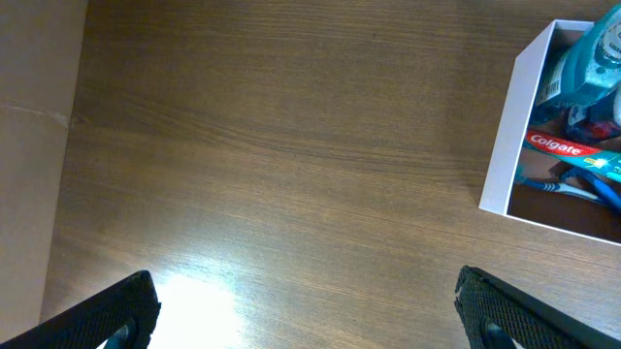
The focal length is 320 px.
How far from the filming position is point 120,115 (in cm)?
54.3

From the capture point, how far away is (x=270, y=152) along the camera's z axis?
18.35 inches

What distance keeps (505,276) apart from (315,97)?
1.100 feet

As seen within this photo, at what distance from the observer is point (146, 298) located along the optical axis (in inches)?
3.52

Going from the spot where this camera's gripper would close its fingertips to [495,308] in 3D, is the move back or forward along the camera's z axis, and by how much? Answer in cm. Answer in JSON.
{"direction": "back", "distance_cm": 1.9}

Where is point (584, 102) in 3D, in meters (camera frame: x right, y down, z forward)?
(0.243, -0.065, 0.278)

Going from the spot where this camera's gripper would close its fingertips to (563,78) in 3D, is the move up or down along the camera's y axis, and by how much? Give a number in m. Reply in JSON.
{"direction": "up", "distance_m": 0.122}

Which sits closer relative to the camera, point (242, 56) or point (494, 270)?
point (494, 270)

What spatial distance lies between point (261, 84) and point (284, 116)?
63 mm

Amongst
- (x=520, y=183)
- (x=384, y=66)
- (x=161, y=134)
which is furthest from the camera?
(x=161, y=134)

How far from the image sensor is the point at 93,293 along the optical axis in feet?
1.802

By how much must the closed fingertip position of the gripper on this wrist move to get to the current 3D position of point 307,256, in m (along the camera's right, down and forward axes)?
(-0.006, 0.081, 0.351)

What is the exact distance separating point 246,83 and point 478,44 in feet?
1.058

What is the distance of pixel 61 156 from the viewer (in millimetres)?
573

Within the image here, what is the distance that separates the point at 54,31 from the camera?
532 millimetres

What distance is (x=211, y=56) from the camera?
499 millimetres

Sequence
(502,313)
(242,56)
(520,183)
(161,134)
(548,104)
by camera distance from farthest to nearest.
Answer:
1. (161,134)
2. (242,56)
3. (520,183)
4. (548,104)
5. (502,313)

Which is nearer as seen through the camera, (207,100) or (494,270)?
(494,270)

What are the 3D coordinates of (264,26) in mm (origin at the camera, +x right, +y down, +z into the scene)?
(-73, -226, 475)

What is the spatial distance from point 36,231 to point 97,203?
0.397 feet

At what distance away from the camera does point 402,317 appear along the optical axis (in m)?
0.410

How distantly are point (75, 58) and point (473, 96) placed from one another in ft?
2.194

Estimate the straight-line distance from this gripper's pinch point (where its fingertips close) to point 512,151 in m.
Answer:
0.302

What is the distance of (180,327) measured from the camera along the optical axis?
50.0cm

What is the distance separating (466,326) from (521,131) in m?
0.277

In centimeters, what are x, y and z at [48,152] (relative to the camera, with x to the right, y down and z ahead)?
(-46.7, -4.0, 55.1)

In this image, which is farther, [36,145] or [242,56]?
[36,145]
